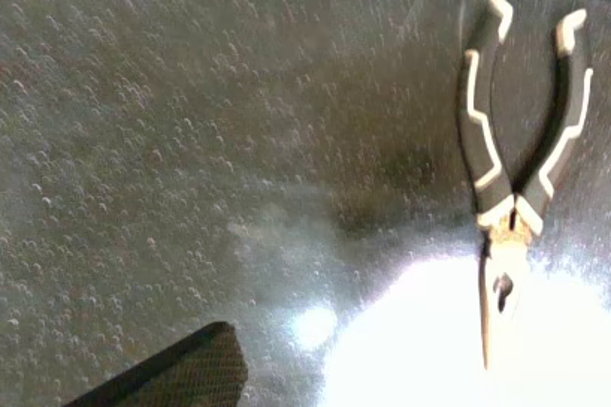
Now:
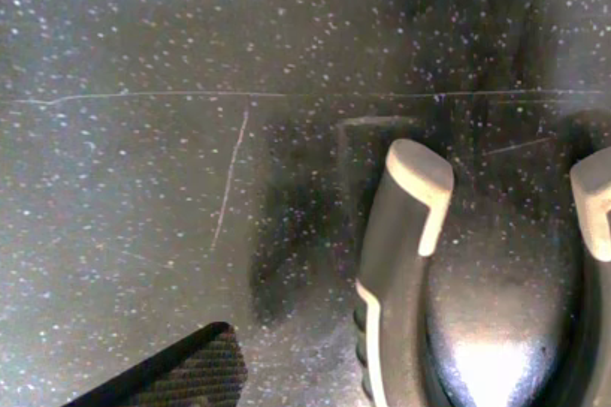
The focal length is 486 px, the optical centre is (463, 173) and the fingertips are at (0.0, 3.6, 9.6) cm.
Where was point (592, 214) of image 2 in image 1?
[565, 27]
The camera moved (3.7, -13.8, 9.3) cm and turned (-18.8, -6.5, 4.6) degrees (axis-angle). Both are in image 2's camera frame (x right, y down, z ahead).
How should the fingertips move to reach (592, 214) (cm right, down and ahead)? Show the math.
Match in image 1: (565, 27)
Lens distortion: small
Corrected for the turn = (565, 27) rotated by (18.8, 6.5, -4.6) degrees = (627, -196)
Parallax in y = -196 − 214 = -410 px
Pixels from centre = -196 − 173 = -369 px
Depth = (focal length × move down − pixels from centre × move ahead) ÷ parallax = (486 × (-13.8) − (-369) × 9.3) ÷ (-410) = (-6706.8 − (-3431.7)) ÷ (-410) = -3275.1 ÷ (-410) = 8.0 cm
Right of the camera = (x − centre x) × depth ÷ focal length = (592 − 463) × 8.0 ÷ 486 = 2.1 cm
Down from the camera = (y − centre y) × depth ÷ focal length = (214 − 173) × 8.0 ÷ 486 = 0.7 cm
From the fingertips = (right, down, depth) − fingertips = (2.1, 0.7, 8.0) − (0.0, 3.6, 9.6) = (2.1, -2.9, -1.6) cm
Between the fingers? no
